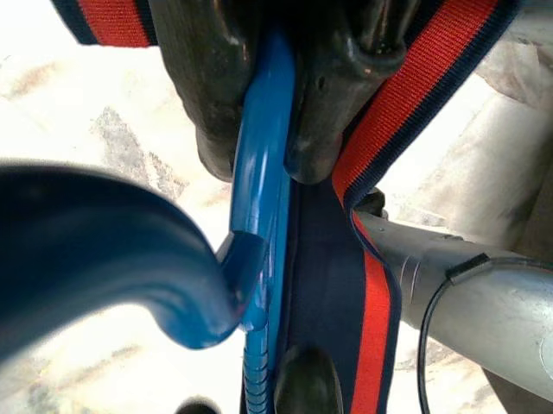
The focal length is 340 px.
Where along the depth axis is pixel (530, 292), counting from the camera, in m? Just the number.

0.231

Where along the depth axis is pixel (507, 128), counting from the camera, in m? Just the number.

0.808

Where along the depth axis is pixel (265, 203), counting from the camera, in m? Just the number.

0.064

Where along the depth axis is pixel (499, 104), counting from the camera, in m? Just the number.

0.792

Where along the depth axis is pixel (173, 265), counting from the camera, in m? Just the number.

0.061

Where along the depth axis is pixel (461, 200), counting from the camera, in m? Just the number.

0.844

